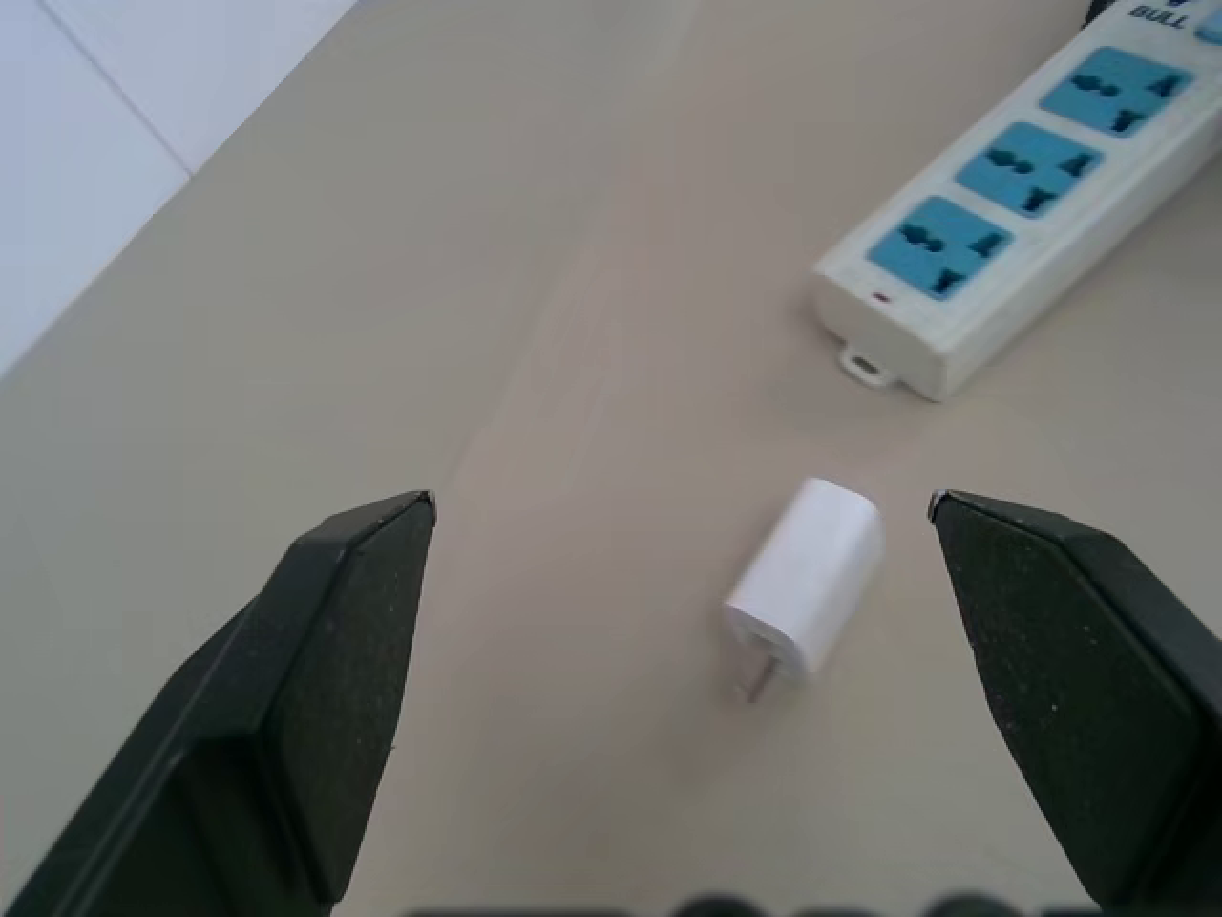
Please compute the straight-line distance between the white charger located at (799,591) and the power strip located at (1062,170). Answer in a sentence.
=> The white charger located at (799,591) and the power strip located at (1062,170) sit about 0.178 m from each other.
What is the length of the white charger located at (799,591) at its widest or tallest, whichever is longer? Answer in a sentence.
=> Judging from the image, the white charger located at (799,591) is about 0.064 m long.
How far away does the white charger located at (799,591) sit from the point where this was shot? Answer in a sentence.
=> The white charger located at (799,591) lies at roughly 0.193 m from the camera.
